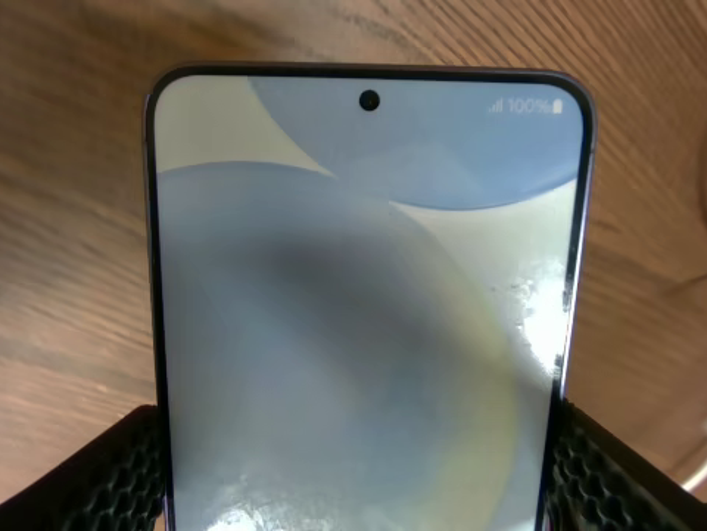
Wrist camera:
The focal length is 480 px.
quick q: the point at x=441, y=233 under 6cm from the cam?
No.
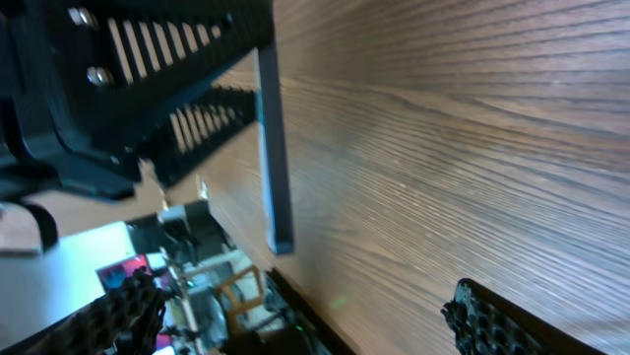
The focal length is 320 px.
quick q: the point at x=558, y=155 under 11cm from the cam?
No.
